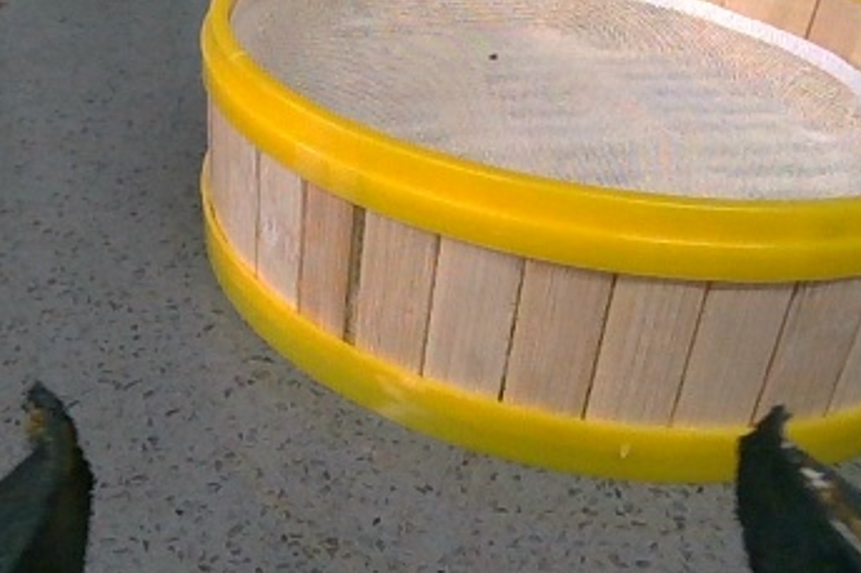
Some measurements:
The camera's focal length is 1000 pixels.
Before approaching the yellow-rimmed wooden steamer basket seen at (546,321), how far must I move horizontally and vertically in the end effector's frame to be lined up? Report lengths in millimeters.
36 millimeters to the right and 39 millimeters down.
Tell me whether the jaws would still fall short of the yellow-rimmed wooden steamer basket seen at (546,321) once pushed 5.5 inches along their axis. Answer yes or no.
No.
